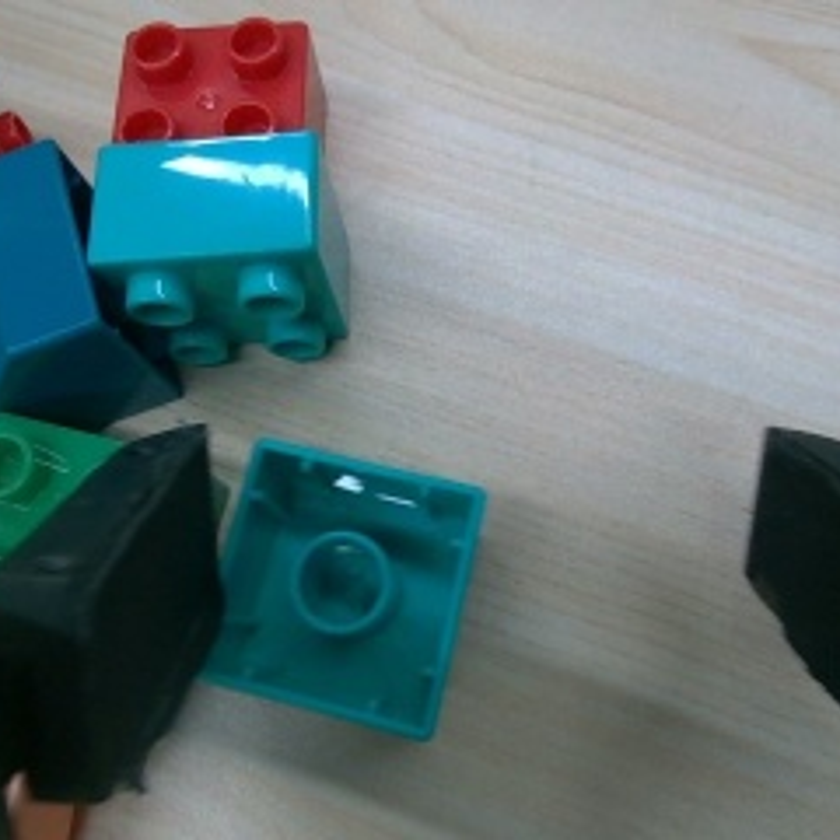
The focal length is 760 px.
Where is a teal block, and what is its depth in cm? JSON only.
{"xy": [218, 250], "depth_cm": 10.1}
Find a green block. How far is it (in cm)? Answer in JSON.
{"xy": [33, 460], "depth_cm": 10.3}
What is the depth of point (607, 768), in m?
0.11
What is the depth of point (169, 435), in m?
0.09
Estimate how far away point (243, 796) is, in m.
0.11
